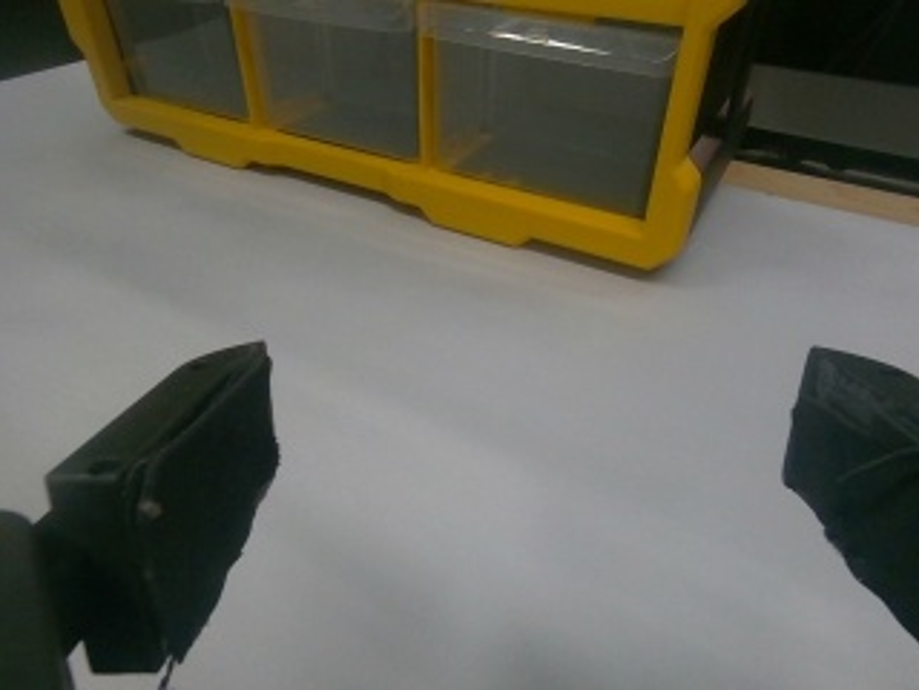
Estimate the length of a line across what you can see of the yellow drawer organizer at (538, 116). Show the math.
True size: about 35.7 cm
Opposite edges: (153, 133), (739, 133)
Apparent size = 739 - 153 = 586 px
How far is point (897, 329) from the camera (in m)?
0.263
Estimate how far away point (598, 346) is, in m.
0.253
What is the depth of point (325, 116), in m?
0.346
